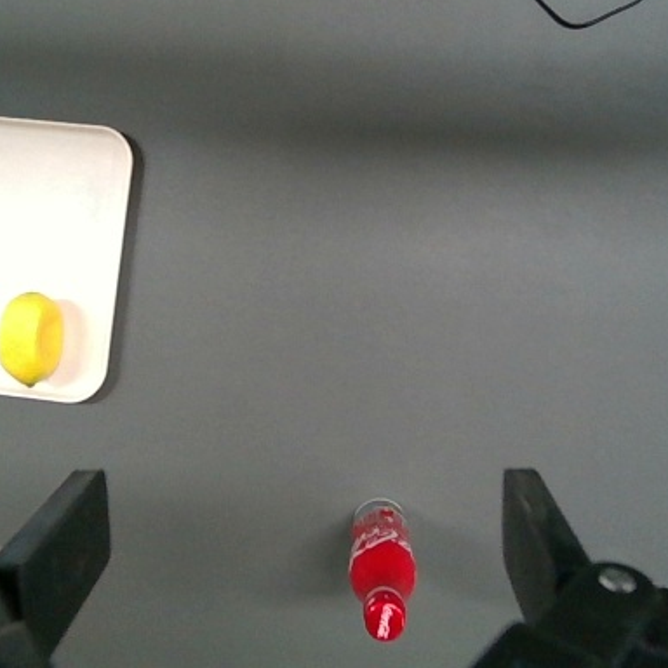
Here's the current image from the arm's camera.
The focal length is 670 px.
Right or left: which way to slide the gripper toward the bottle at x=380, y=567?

right

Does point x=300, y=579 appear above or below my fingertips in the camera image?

below

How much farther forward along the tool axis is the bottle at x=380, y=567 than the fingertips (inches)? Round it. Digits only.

12

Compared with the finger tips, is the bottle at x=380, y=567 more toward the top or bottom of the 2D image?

bottom

